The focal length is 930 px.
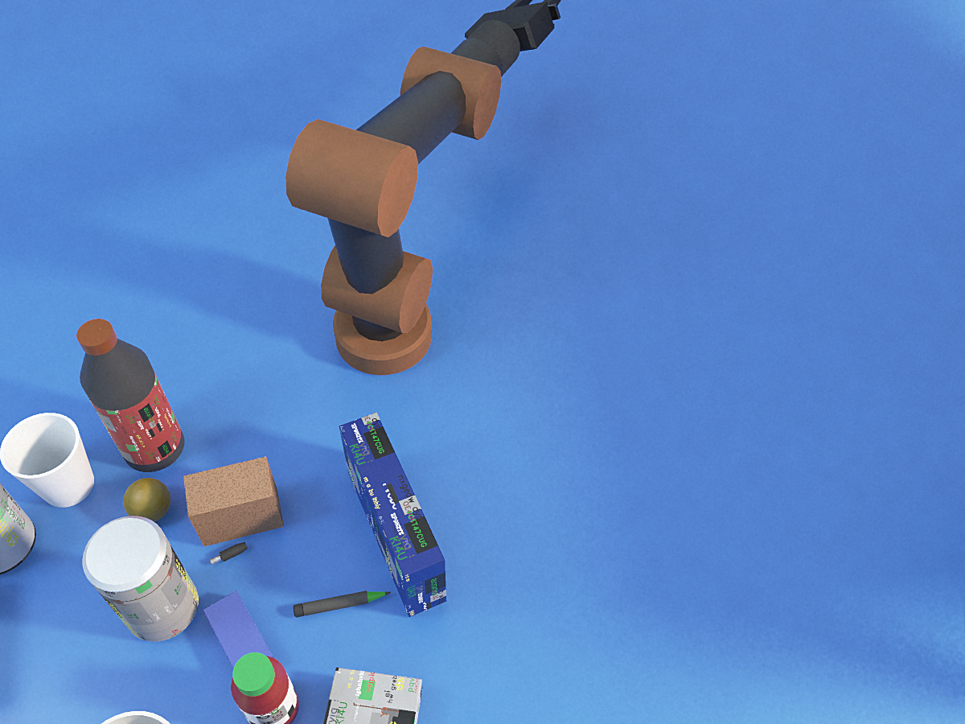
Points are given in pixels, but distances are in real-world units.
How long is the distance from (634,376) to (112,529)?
0.543 m

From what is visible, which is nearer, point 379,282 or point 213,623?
point 213,623

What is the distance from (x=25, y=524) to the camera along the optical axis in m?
0.861

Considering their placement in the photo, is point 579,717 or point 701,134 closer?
point 579,717

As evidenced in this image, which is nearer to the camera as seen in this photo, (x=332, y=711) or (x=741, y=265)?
(x=332, y=711)

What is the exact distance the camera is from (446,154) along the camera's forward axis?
1.214 meters

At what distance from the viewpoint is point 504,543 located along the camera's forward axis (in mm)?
892

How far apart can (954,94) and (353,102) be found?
32.94 inches

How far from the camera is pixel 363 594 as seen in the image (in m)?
0.847

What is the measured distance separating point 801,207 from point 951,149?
0.249 metres

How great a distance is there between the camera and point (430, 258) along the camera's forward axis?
1.106m

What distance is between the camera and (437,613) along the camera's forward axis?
85.0 cm

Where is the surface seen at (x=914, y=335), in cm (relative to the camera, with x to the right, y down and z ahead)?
(48.6, -2.9, 104.9)

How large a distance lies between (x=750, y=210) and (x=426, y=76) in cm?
44.3

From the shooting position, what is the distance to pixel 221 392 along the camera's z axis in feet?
3.246

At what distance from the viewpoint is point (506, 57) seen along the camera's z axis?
107.3 cm

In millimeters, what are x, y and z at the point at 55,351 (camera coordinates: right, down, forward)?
(-466, -11, 1017)
